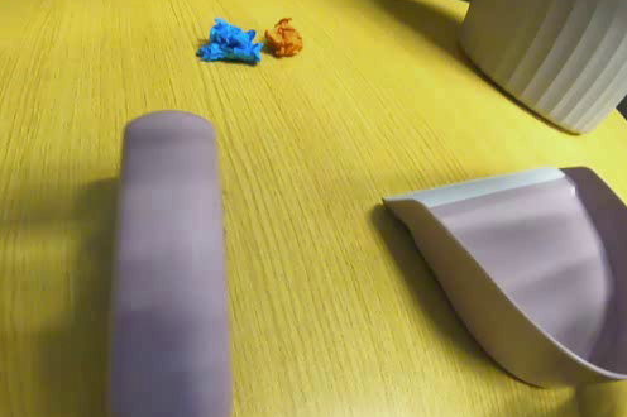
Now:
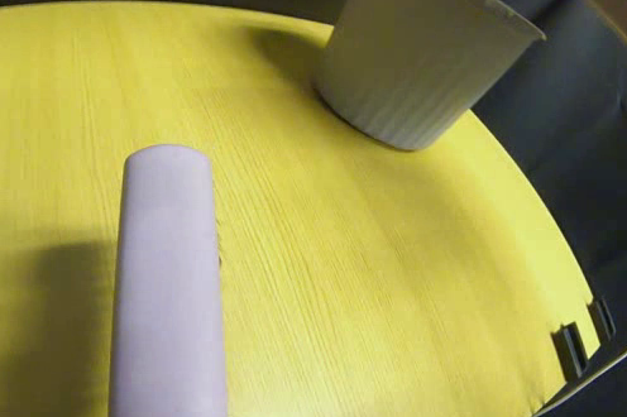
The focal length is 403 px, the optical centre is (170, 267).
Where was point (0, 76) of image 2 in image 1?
[83, 35]
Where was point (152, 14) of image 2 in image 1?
out of view
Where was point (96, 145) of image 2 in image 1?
[212, 109]
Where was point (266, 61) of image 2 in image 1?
[391, 27]
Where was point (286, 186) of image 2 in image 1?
[450, 170]
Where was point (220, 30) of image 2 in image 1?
out of view
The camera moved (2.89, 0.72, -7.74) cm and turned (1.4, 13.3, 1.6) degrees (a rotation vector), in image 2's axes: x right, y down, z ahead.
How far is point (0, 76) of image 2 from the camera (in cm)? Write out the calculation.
Match in image 1: (83, 35)
Lens distortion: too large to triangulate
Depth by eye ≈ 34.2 cm
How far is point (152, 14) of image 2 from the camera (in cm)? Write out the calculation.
Match in image 1: out of view, so can't triangulate
Depth by eye ≈ 46.6 cm
